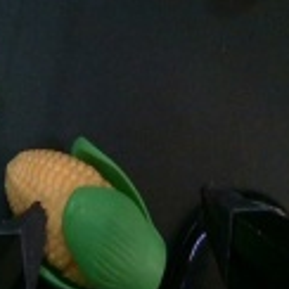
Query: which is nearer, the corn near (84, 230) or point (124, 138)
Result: corn near (84, 230)
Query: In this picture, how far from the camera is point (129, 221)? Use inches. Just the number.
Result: 6.4
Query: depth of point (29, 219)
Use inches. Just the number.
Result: 4.9
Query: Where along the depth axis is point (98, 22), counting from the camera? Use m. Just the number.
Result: 0.198
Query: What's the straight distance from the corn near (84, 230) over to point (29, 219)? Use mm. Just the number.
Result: 29
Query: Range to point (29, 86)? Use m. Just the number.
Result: 0.180
